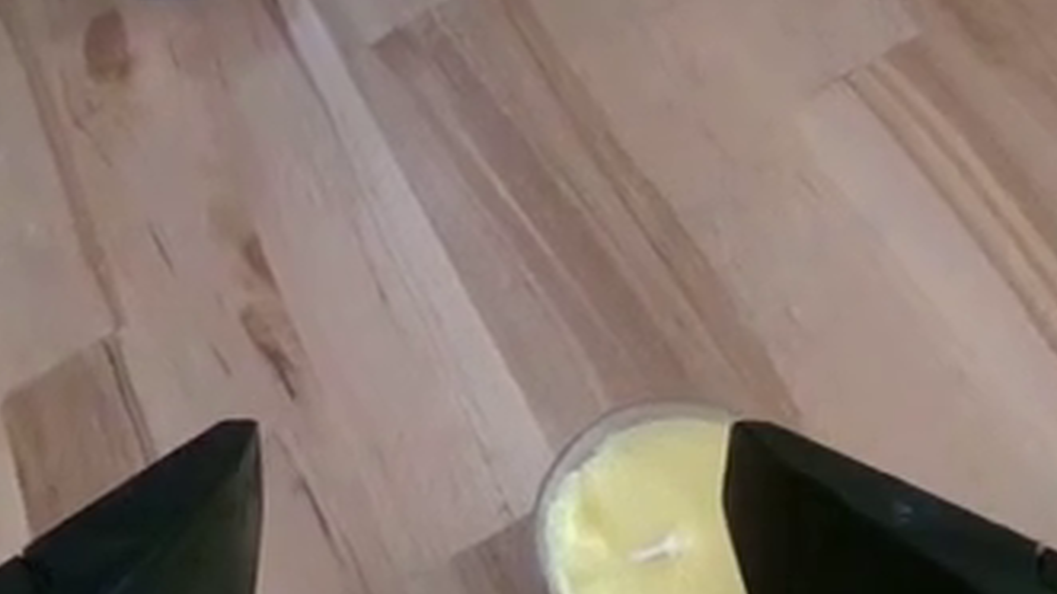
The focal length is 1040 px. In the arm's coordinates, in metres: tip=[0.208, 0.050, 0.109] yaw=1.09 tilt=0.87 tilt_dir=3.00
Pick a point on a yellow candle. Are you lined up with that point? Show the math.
Yellow candle: at (633, 534)
Going straight down, the gripper lands at: (661, 591)
Error right in the picture ≈ -0.003 m
Error up in the picture ≈ 0.011 m
Picture right, in the arm's axes = (cos(yaw), sin(yaw)) = (cos(1.09), sin(1.09)) = (0.462, 0.887)
Picture up, in the arm's axes = (-sin(yaw), cos(yaw)) = (-0.887, 0.462)
Move = error right × picture right + error up × picture up = -0.003 × (0.462, 0.887) + 0.011 × (-0.887, 0.462) = (-0.011, 0.002) m
New position = tip + move = (0.208, 0.050) + (-0.011, 0.002) = (0.197, 0.052) m
Distance to move = √((-0.011)² + 0.002²) = 0.011 m
Lined up (within 0.02 m)? 0.011 < 0.02, so yes
